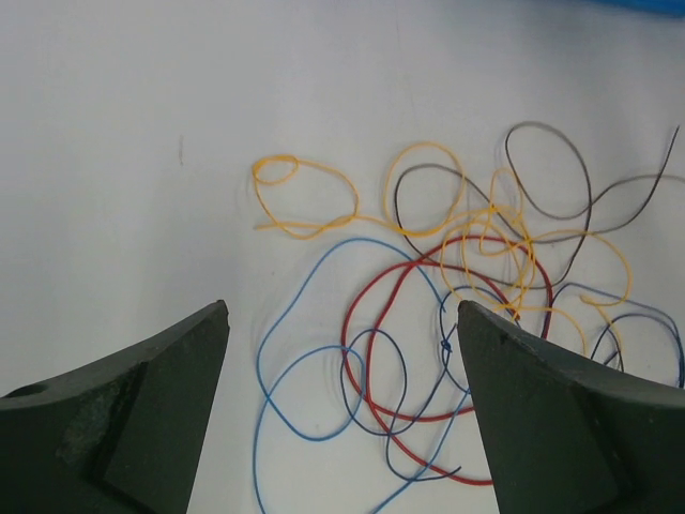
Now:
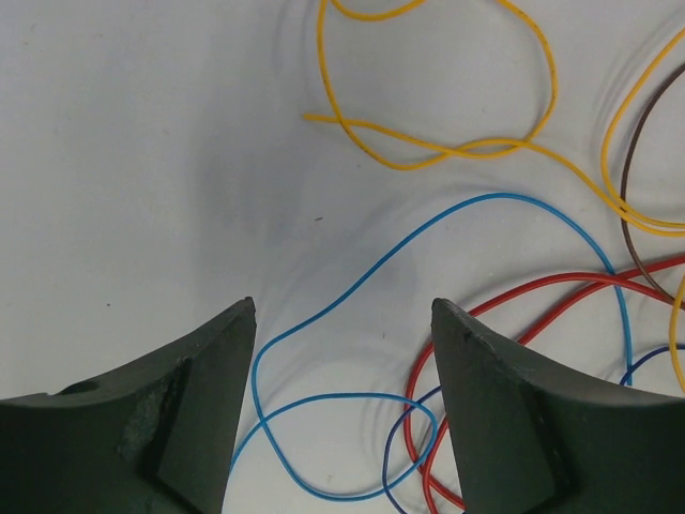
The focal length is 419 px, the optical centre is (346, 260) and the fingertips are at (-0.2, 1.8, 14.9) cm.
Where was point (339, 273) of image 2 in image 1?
[288, 296]
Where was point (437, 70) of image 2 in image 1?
[309, 196]
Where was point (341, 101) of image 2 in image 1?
[274, 216]
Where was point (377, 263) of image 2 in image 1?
[305, 286]
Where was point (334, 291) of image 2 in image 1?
[286, 305]
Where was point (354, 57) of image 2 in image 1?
[274, 198]
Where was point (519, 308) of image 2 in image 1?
[381, 290]
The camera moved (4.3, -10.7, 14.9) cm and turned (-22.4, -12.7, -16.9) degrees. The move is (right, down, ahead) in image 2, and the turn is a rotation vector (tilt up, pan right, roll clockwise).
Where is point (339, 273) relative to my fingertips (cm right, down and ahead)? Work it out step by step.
In image 1: (288, 296)
Lens distortion: small
Corrected for the turn = (288, 296) rotated by (22.4, 12.7, 16.9) degrees = (397, 125)
Disparity in y = 125 - 273 = -148 px
Pixels from centre = 125 - 260 = -135 px
Depth = (focal length · move down - pixels from centre · move ahead) / disparity = (419 · (-10.7) - (-135) · 14.9) / (-148) = (-4483.3 - (-2011.5)) / (-148) = -2471.8 / (-148) = 16.7 cm
Right of the camera = (x - centre x) · depth / focal length = (339 - 346) · 16.7 / 419 = -0.3 cm
Down from the camera = (y - centre y) · depth / focal length = (273 - 260) · 16.7 / 419 = 0.5 cm
From the fingertips = (right, down, depth) - fingertips = (-0.3, 0.5, 16.7) - (-0.2, 1.8, 14.9) = (-0.1, -1.3, 1.8) cm
If I closed now, would that point be between the fingertips? no
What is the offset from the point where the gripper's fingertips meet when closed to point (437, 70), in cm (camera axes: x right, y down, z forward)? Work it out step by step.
In image 1: (309, 196)
Lens distortion: small
Corrected for the turn = (309, 196) rotated by (22.4, 12.7, 16.9) degrees = (455, 13)
Disparity in y = 13 - 70 = -57 px
Pixels from centre = 13 - 260 = -247 px
Depth = (focal length · move down - pixels from centre · move ahead) / disparity = (419 · (-10.7) - (-247) · 14.9) / (-57) = (-4483.3 - (-3680.3)) / (-57) = -803 / (-57) = 14.1 cm
Right of the camera = (x - centre x) · depth / focal length = (437 - 346) · 14.1 / 419 = 3.1 cm
Down from the camera = (y - centre y) · depth / focal length = (70 - 260) · 14.1 / 419 = -6.4 cm
From the fingertips = (right, down, depth) - fingertips = (3.1, -6.4, 14.1) - (-0.2, 1.8, 14.9) = (3.3, -8.2, -0.8) cm
If I closed now, would that point be between the fingertips? no
